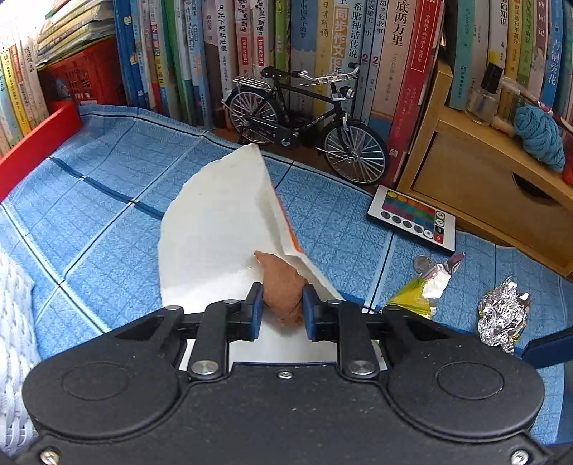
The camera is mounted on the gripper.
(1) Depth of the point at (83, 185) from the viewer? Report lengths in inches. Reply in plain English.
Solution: 9.3in or so.
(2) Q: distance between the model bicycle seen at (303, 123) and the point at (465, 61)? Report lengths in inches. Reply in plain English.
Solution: roughly 6.4in
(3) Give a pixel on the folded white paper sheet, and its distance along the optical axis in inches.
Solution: (215, 229), 6.8in
